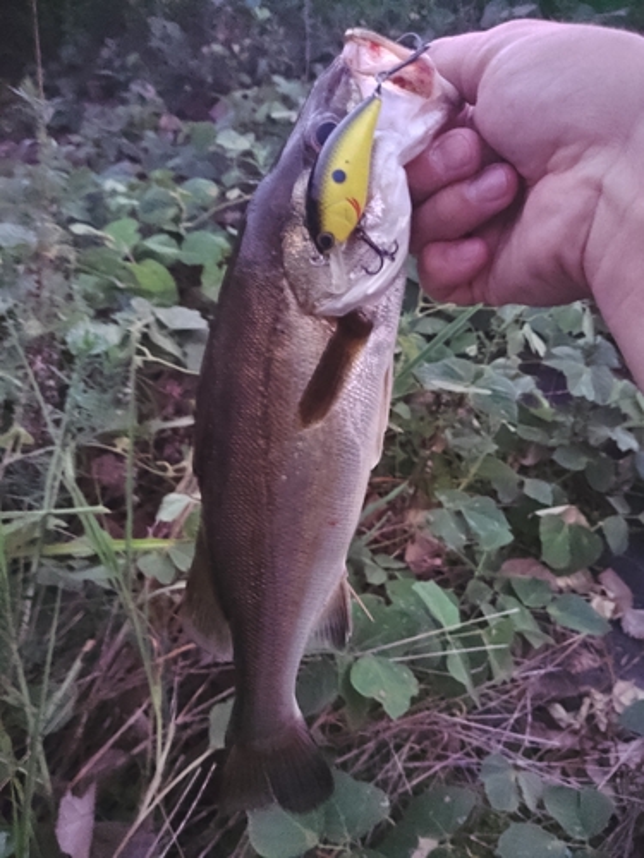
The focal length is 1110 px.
Question: How far into the scene is the spot at pixel (232, 498), counting from the camera? (Unit: centimetres)
Answer: Its depth is about 45.2 centimetres.

Question: I'd like the distance from the camera to the fish at (299, 414). (Unit: centimetres)
Answer: That's 44.2 centimetres.

Question: Between the fish at (299, 414) and the fishing lure at (347, 174), how far is it? (Unit: centimetres)
Answer: About 9.5 centimetres.

Question: Give the depth of the fishing lure at (347, 174) relative to the camera. (Unit: centimetres)
Answer: Approximately 41.2 centimetres.

Question: depth of the spot at pixel (380, 618) relative to the spot at pixel (371, 393), how much more
(Unit: centimetres)
Answer: Roughly 15.5 centimetres.

Question: Can you tell how far the spot at pixel (241, 488) is from the camera? (Unit: centimetres)
Answer: I'd estimate 45.0 centimetres.

Question: What distance separates the spot at pixel (241, 488) from the spot at pixel (232, 498)? (Unit: centimetres)
Answer: 0.6 centimetres

